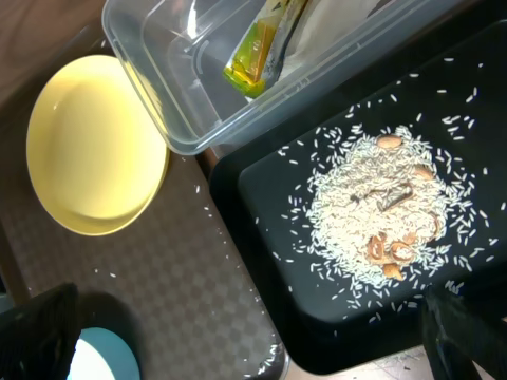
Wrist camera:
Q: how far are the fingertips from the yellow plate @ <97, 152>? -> roughly 0.328 m
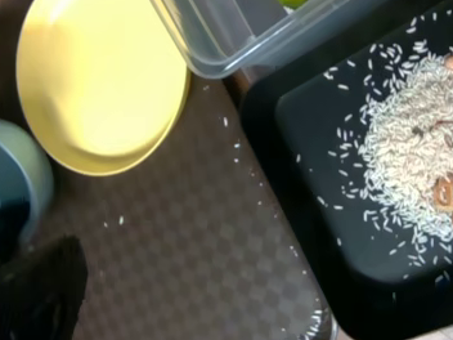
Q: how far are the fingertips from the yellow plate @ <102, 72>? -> roughly 0.330 m
